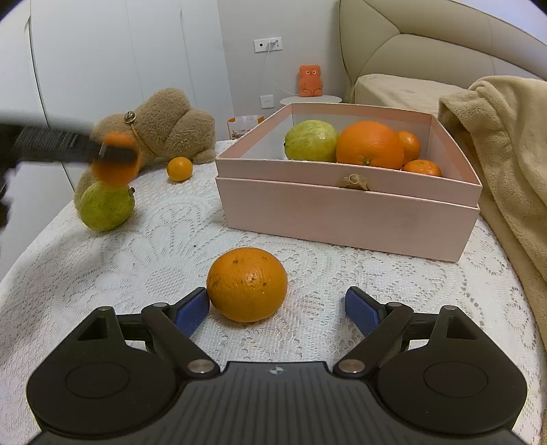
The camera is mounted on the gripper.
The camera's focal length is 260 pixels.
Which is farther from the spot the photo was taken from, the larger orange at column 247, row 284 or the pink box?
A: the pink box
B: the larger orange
A
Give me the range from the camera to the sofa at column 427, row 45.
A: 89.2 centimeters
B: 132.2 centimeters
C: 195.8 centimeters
A
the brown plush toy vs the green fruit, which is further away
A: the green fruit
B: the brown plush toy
B
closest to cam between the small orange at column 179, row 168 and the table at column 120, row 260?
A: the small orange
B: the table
B
